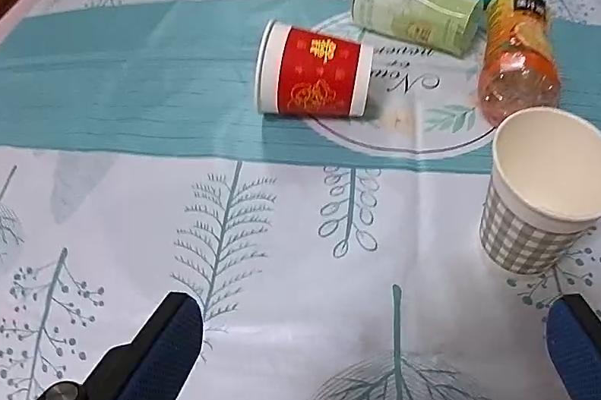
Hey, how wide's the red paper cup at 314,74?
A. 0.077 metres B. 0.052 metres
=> A.
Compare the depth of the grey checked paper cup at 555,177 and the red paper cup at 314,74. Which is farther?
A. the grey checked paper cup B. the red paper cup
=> B.
